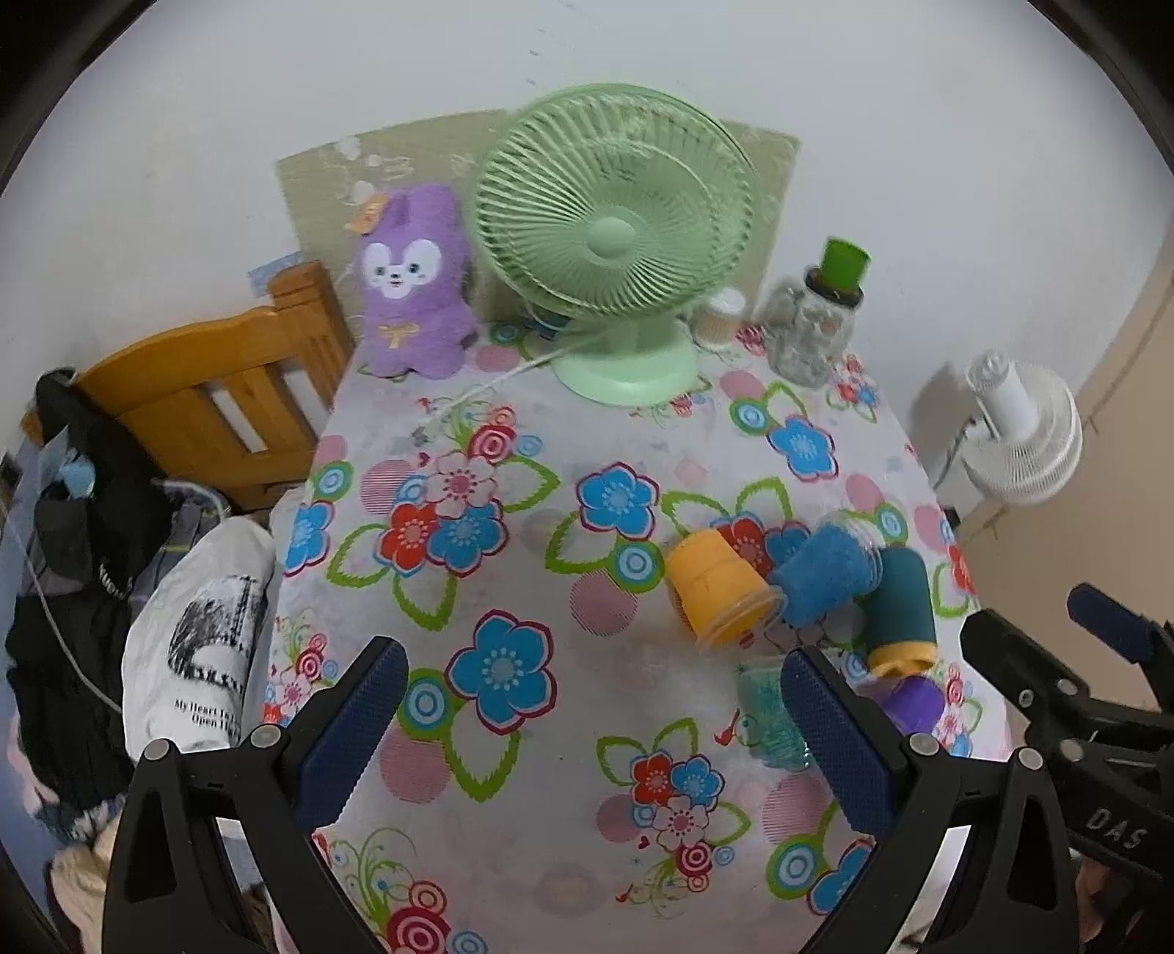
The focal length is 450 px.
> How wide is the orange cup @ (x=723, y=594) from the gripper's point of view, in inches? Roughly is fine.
around 2 in
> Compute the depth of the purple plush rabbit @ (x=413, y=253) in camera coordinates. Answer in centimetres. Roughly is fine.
around 39 cm
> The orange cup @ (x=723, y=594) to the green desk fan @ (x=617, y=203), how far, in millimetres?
around 277 mm
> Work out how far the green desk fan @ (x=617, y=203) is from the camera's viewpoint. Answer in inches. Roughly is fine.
around 10 in
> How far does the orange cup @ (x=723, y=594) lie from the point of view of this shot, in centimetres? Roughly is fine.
around 30 cm
